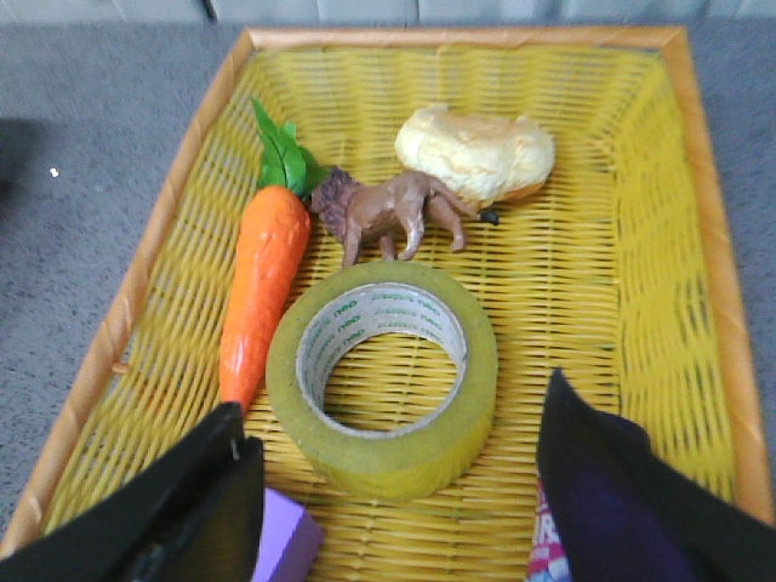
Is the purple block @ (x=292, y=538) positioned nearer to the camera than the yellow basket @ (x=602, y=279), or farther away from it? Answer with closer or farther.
closer
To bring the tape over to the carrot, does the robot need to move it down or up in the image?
up
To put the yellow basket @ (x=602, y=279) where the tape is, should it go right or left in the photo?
left
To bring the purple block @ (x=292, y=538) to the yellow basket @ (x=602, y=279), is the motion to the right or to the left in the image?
right
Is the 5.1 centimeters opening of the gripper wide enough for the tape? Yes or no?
No.
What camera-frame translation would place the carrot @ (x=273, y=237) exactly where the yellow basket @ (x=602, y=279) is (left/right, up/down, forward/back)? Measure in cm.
right: 19.0, down: 2.4, forward: 0.3
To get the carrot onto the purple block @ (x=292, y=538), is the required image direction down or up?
down
